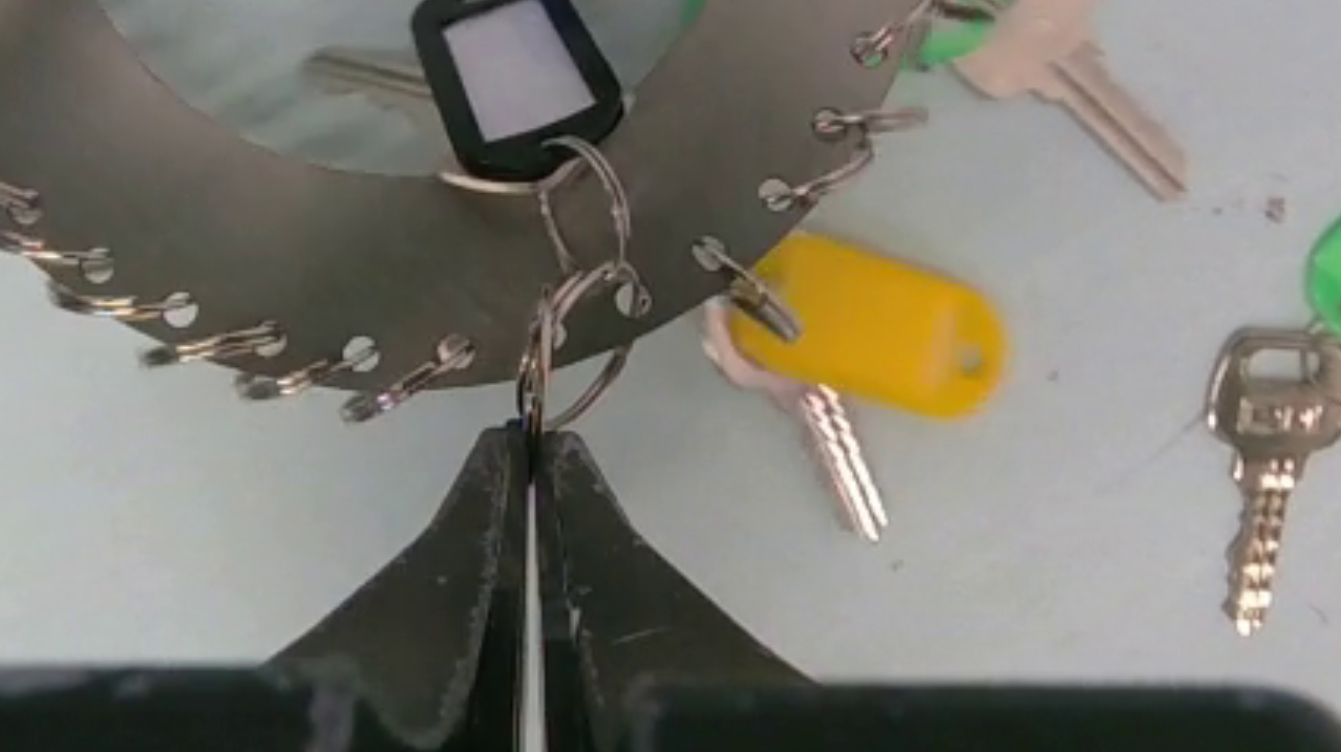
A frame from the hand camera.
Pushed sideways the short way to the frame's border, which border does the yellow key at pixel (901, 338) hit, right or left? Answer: right
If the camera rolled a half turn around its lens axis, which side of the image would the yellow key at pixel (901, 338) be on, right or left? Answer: left
